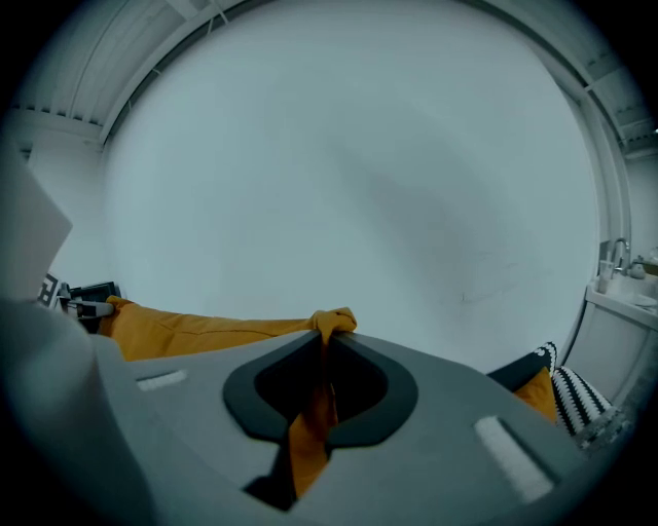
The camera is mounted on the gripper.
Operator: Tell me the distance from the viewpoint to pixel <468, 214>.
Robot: 26.7 centimeters
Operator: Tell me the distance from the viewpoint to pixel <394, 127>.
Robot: 26.8 centimeters
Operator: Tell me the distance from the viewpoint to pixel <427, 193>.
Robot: 27.8 centimeters
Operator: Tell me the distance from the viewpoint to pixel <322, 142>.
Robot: 29.6 centimeters
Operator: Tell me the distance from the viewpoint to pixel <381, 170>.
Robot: 28.6 centimeters
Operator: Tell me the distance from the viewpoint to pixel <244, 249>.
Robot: 35.3 centimeters
